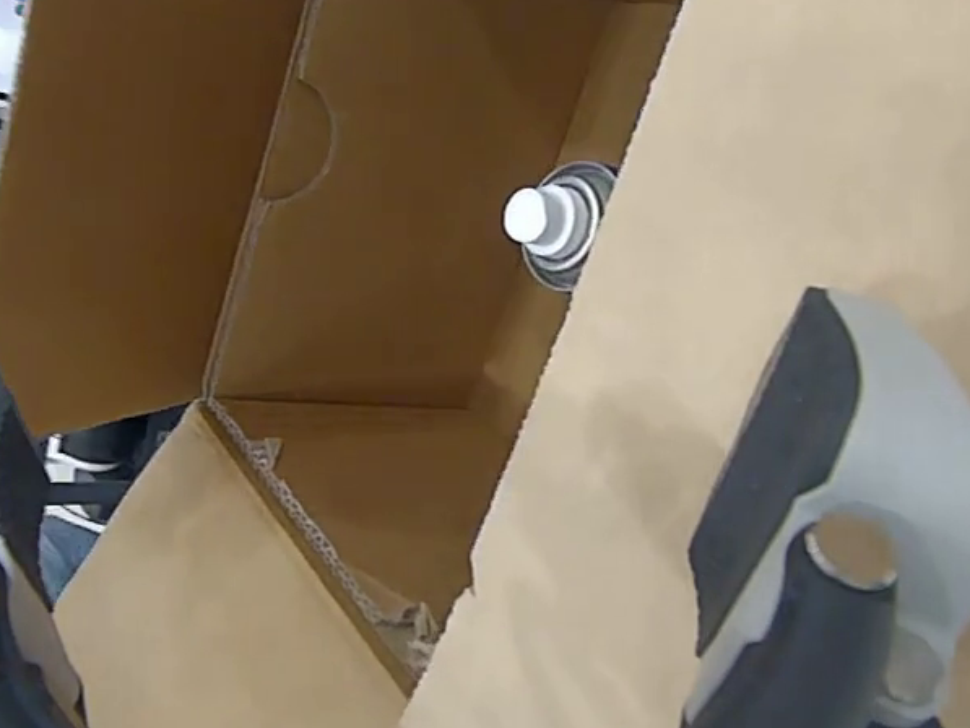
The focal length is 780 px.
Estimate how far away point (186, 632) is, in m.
0.27
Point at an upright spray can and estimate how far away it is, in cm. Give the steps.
Location: (541, 216)
Edges: (531, 272), (571, 164)
Apparent size = √((571 − 531)² + (272 − 164)²) = 115 px
Real size ≈ 3.6 cm
Distance = focal length × real size / apparent size = 780 × 3.6 / 115 = 24.4 cm
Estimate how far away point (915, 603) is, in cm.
7.5
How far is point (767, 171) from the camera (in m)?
0.14
